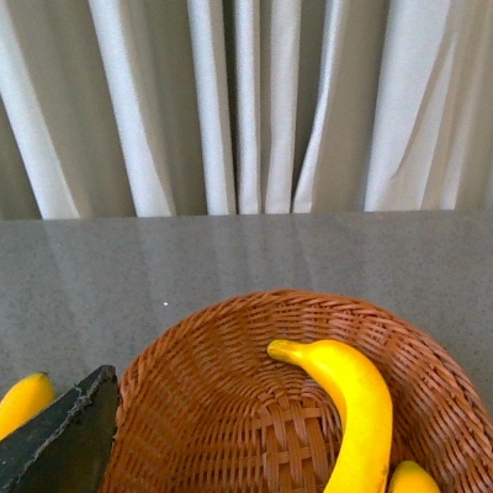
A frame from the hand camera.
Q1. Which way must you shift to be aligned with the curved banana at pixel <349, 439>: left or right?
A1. Right.

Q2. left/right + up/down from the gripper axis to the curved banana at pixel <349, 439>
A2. 0.03 m right, 0.17 m down.

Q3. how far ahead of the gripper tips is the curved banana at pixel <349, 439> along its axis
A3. 0.13 m.

